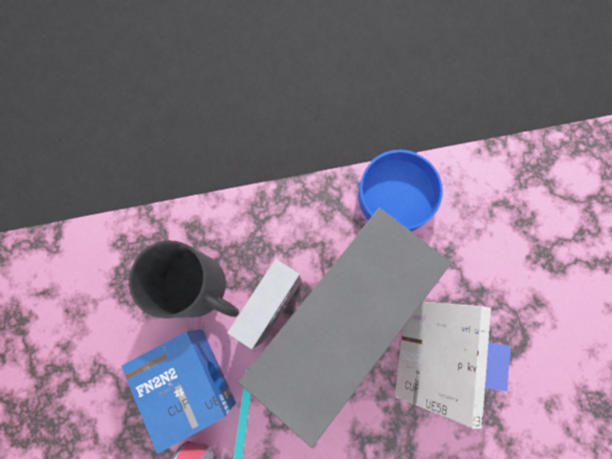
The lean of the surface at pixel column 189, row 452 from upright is 21 degrees.
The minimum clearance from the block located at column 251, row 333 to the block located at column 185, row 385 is 4.4 cm.
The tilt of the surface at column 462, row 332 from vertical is 28 degrees.
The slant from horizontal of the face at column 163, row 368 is 0 degrees.
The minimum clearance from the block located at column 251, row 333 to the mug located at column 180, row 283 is 0.6 cm.
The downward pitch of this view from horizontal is 79 degrees.
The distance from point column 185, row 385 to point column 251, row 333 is 9.4 cm.
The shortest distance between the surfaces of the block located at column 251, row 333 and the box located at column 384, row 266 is 1.2 cm.
